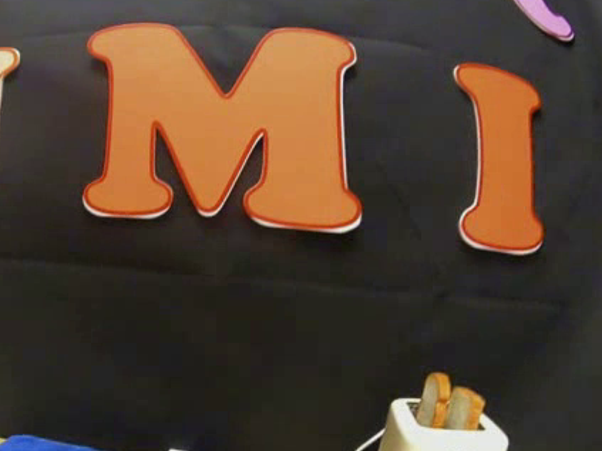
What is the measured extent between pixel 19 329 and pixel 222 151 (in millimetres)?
383

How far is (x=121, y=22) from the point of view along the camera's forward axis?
0.580 metres

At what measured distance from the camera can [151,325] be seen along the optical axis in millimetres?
537

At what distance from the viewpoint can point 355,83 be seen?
591 mm

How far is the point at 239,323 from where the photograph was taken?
553mm

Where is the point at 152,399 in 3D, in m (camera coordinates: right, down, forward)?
(-0.181, 0.257, 0.534)

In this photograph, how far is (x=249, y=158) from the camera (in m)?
0.557

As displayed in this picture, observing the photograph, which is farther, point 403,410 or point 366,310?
point 366,310

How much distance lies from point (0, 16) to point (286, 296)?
2.164 feet

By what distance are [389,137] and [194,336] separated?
384 millimetres

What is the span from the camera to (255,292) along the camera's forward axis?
0.555 m

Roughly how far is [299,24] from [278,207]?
0.303 m

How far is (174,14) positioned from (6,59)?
0.264m

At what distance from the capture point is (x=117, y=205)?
1.743 ft

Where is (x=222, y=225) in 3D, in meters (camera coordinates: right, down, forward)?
(-0.095, 0.001, 0.552)

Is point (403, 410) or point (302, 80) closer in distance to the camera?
point (403, 410)

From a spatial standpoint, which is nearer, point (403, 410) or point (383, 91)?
point (403, 410)

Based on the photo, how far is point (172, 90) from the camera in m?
0.557

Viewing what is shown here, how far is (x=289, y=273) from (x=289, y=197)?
10.4 cm

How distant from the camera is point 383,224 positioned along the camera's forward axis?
0.574m

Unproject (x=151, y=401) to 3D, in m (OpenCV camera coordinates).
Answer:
(-0.183, 0.262, 0.534)
